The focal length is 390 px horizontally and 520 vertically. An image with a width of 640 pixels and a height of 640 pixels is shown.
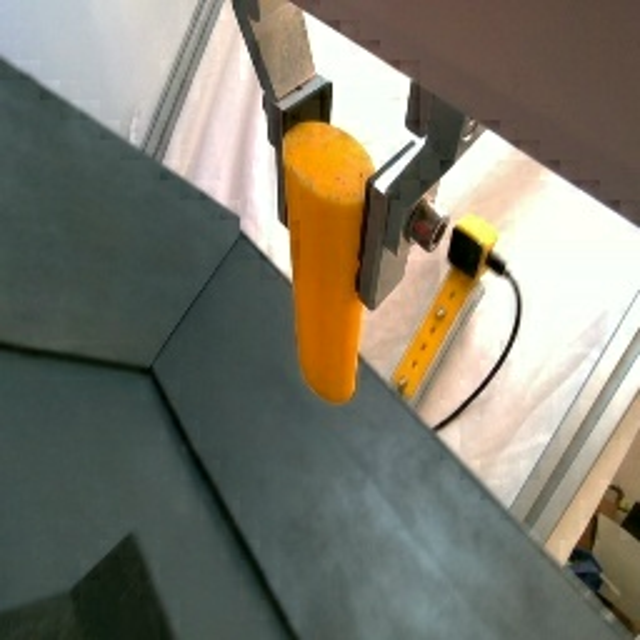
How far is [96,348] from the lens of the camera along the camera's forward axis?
16.38 inches

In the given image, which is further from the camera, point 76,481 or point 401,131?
point 401,131

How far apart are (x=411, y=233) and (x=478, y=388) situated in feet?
1.345

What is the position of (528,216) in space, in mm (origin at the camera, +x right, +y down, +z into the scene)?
(267, -99, 480)

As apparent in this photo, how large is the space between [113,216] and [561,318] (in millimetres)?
520

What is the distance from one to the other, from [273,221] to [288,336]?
0.255 metres

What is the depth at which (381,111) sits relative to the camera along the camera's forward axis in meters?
0.611

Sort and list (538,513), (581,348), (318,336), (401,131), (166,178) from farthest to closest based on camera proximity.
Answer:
(401,131) > (166,178) > (581,348) > (538,513) > (318,336)

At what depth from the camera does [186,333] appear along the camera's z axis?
0.496 m

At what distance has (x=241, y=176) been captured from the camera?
773mm

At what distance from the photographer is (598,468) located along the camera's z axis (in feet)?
1.285

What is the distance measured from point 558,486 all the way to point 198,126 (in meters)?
0.846

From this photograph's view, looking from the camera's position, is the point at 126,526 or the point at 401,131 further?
the point at 401,131

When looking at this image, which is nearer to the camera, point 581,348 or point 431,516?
point 431,516

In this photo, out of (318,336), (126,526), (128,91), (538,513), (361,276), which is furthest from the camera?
(128,91)

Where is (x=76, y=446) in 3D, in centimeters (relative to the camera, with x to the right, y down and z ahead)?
(-19.8, 7.8, 32.5)

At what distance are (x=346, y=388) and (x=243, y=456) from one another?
0.812ft

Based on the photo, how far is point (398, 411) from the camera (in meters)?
0.427

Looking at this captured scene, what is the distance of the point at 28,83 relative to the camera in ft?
1.271

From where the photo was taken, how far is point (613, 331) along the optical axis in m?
0.414

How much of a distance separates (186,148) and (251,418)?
2.126 feet

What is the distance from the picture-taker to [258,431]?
414mm

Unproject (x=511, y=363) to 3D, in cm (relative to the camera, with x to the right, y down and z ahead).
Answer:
(23.7, 3.7, 46.5)
